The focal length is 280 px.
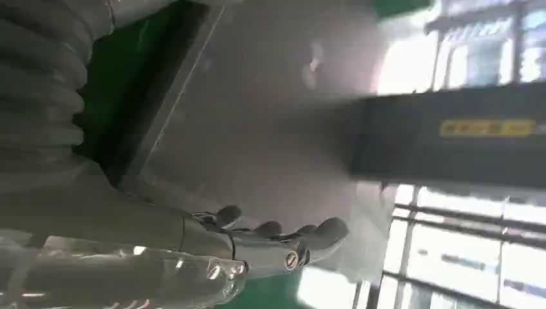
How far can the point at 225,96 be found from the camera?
0.741ft

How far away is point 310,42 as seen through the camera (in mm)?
307

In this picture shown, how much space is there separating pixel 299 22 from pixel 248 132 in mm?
134

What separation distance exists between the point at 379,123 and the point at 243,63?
262mm

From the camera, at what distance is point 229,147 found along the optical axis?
23.4 centimetres

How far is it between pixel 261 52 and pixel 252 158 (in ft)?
0.316

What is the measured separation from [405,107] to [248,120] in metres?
0.269

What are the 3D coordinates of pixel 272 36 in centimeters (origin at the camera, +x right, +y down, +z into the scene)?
(-0.1, -11.3, 26.0)

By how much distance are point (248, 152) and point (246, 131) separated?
2.0 centimetres

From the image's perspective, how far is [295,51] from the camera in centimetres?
28.9

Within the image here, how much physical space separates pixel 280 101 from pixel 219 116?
78 mm

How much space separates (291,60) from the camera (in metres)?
0.285

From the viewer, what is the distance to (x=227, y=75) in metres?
0.225

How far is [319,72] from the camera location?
0.328 m

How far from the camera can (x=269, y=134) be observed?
0.270 metres

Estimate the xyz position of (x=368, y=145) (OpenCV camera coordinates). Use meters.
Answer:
(0.142, -0.017, 0.417)

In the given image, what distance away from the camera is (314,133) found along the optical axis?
330 millimetres

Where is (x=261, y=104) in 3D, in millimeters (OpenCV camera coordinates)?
(-11, -48, 258)
